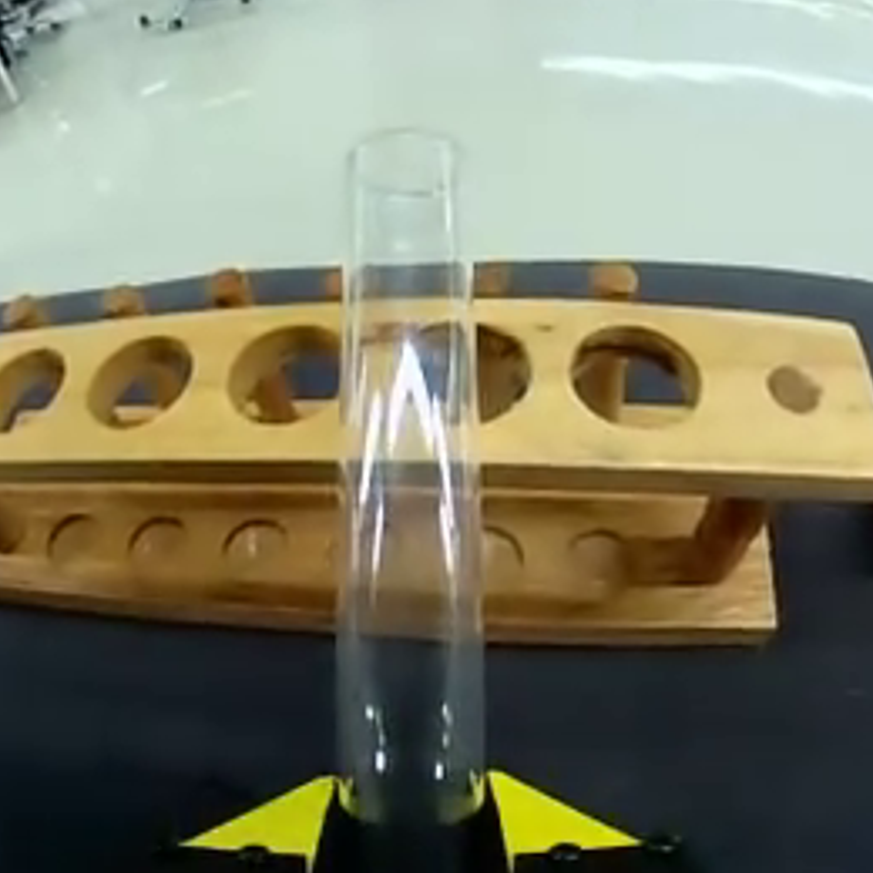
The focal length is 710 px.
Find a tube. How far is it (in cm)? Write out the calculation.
Pixel: (411, 414)
Edge pixels: (340, 701), (481, 701)
Apparent size = 481 − 340 = 141 px
Real size ≈ 2.0 cm
Distance from the camera = focal length × real size / apparent size = 710 × 2.0 / 141 = 10.1 cm
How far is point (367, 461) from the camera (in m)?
0.100
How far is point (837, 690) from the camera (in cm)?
16.3
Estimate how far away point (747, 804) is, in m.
0.153
